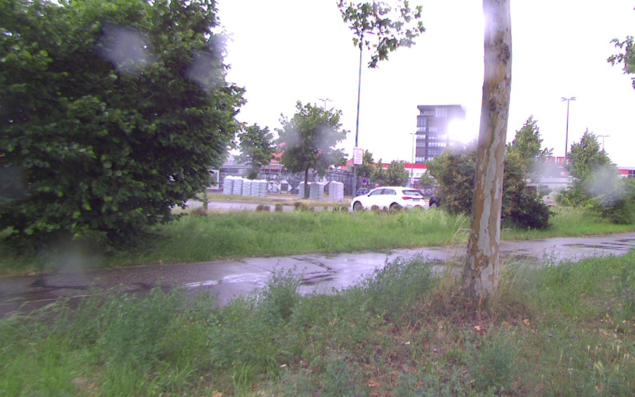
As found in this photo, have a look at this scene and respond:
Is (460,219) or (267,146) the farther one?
(267,146)

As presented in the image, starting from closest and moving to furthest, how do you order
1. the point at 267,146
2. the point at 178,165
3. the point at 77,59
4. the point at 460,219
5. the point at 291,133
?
the point at 77,59 → the point at 178,165 → the point at 460,219 → the point at 291,133 → the point at 267,146

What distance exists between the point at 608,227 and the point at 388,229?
1041 centimetres

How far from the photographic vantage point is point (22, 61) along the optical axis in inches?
317

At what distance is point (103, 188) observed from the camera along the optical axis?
8.55 metres

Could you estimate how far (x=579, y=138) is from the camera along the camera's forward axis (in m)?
35.6

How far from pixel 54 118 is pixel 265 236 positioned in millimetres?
5129

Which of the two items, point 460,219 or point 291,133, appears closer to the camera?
point 460,219

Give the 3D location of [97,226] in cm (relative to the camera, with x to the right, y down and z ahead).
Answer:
(-387, 49, 945)

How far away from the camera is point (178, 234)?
39.4 ft

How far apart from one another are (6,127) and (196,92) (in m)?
3.01

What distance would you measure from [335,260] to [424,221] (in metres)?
6.61

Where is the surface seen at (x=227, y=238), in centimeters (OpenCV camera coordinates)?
(-187, 83, 1094)

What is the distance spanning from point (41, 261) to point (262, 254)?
3767 millimetres

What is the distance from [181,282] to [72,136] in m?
3.23

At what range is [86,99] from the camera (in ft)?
26.8

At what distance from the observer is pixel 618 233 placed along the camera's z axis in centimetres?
1806

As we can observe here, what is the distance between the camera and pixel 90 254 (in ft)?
30.3

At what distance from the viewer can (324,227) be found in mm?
15229

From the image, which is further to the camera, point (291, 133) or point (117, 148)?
point (291, 133)

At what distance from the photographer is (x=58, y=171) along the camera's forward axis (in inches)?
347

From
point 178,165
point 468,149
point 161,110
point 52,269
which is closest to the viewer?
point 52,269

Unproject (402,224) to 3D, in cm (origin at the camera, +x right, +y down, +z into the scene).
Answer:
(259, 77, 1487)
